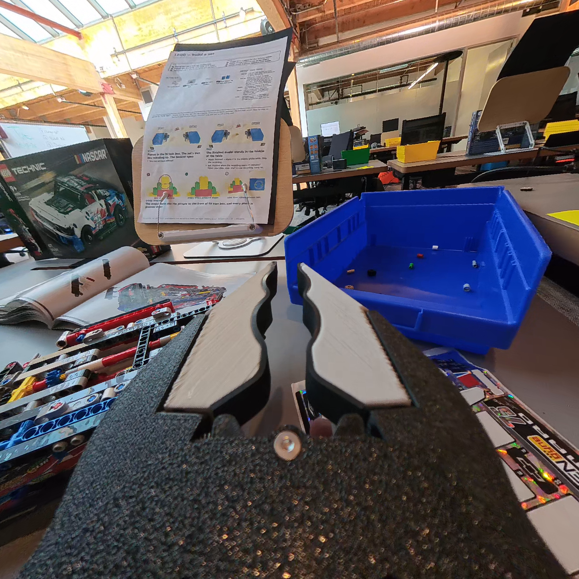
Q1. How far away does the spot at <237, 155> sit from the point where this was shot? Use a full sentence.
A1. In camera coordinates, the spot at <237, 155> has a depth of 47.9 cm.

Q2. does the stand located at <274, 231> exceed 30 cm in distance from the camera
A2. Yes

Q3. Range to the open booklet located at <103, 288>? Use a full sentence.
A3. From the viewpoint of this photo, the open booklet located at <103, 288> is 42.1 cm away.

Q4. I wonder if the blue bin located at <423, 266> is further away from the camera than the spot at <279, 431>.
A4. Yes

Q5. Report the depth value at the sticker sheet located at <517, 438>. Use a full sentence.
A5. Relative to the camera, the sticker sheet located at <517, 438> sits at a depth of 15.8 cm.

